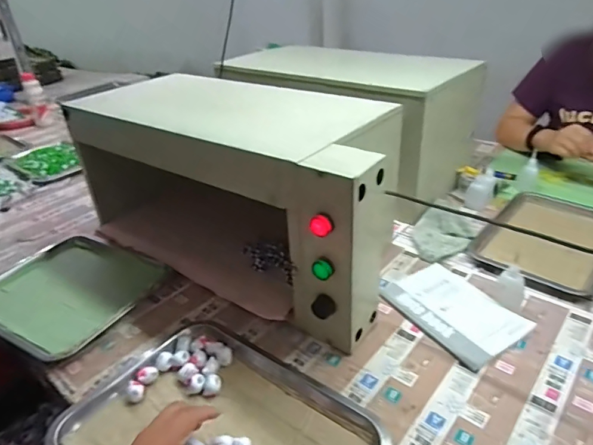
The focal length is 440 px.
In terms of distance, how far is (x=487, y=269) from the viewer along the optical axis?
2.529 ft

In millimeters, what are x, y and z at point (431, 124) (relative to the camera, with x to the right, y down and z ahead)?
(254, -185, 822)

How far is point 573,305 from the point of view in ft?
2.25

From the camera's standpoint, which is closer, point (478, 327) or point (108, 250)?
point (478, 327)

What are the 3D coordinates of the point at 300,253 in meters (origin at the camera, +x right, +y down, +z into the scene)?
(0.005, 0.042, 0.592)

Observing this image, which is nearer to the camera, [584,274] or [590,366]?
[590,366]

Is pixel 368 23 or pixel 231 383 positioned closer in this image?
pixel 231 383

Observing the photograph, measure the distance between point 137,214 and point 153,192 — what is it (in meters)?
0.06

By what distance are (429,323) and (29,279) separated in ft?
2.32

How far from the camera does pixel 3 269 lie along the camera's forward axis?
0.82m

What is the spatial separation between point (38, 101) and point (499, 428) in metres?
1.76

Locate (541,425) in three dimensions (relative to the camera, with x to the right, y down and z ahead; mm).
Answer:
(293, 241, 521)

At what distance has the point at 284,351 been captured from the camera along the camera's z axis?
63.3cm

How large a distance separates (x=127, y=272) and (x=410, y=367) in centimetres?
51.0

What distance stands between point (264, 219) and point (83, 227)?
0.42 meters

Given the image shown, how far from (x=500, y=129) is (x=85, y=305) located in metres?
1.09

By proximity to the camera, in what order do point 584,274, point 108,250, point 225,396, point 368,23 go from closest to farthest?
point 225,396 < point 584,274 < point 108,250 < point 368,23

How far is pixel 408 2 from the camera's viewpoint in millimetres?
2132

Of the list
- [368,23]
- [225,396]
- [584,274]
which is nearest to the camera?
[225,396]

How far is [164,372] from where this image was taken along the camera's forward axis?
0.59 meters

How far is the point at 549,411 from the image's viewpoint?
0.53 metres

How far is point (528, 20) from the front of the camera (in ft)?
6.20

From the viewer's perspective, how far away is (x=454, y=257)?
800 millimetres
